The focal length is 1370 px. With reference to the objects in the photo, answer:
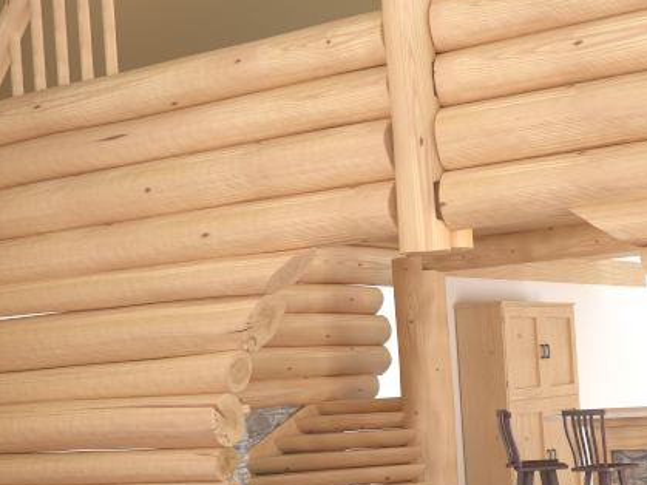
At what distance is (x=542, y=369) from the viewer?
15.2 metres

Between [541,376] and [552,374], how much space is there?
0.37m

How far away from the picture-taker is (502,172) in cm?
1001

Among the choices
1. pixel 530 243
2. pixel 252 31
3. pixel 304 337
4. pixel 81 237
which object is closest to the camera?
pixel 81 237

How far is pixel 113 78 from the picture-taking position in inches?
488

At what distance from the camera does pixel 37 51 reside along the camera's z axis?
43.0 ft

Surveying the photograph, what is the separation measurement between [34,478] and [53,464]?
0.93ft

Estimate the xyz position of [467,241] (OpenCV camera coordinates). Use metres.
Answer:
(1.12, -0.01, 10.67)

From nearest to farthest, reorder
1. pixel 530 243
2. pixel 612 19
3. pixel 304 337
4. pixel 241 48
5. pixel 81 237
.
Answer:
pixel 612 19 < pixel 241 48 < pixel 81 237 < pixel 530 243 < pixel 304 337

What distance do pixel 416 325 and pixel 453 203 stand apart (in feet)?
13.6

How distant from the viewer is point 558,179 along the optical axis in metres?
9.70

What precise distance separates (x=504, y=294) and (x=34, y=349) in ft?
18.8

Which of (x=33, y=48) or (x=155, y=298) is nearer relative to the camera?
(x=155, y=298)

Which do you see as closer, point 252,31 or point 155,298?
point 155,298

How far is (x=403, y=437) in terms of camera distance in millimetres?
14112

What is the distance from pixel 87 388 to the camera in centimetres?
1245

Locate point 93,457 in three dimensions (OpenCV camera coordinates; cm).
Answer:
(-206, 193, 1228)

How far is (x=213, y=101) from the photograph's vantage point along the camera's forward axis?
38.9 ft

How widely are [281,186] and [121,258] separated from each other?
5.92ft

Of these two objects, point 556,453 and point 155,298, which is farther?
point 556,453

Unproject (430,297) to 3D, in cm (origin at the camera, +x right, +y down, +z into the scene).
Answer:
(111, 57, 1424)

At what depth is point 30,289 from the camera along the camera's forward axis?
12.9 metres

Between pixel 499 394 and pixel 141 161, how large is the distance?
4.78 meters
